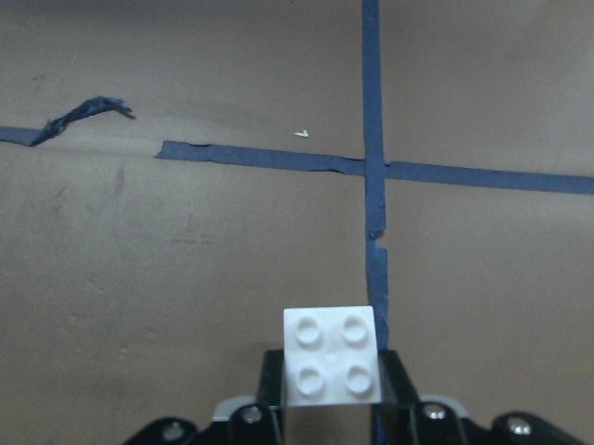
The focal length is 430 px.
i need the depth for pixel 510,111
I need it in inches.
9.2 in

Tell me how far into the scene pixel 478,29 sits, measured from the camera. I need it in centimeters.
25.6 cm

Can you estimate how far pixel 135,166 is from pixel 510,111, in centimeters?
19.8 cm

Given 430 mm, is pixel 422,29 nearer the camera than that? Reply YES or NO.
YES

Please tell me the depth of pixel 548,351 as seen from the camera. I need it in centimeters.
18.6 cm

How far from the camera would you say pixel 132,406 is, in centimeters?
16.5 cm

